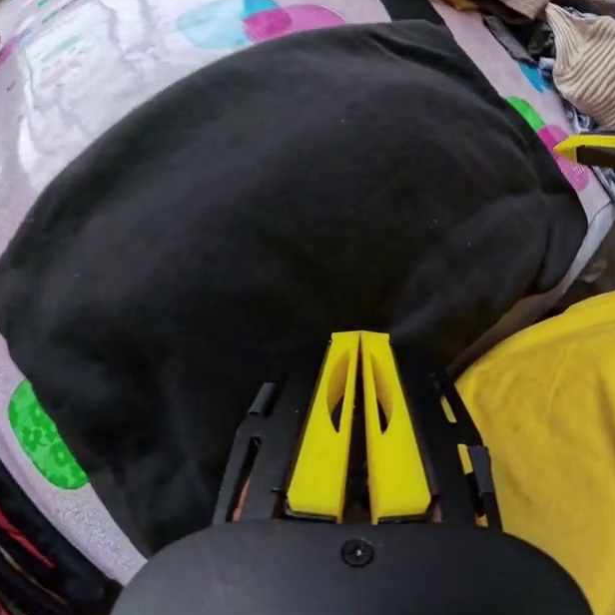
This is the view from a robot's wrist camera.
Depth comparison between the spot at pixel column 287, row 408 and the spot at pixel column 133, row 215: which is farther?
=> spot at pixel column 133, row 215
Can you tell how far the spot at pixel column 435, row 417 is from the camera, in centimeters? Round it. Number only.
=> 7
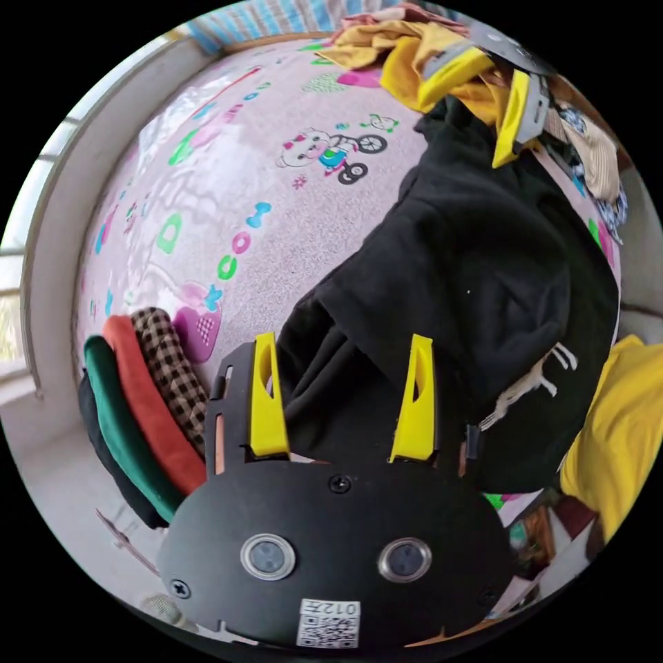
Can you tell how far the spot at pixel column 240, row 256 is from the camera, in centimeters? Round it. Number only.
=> 26
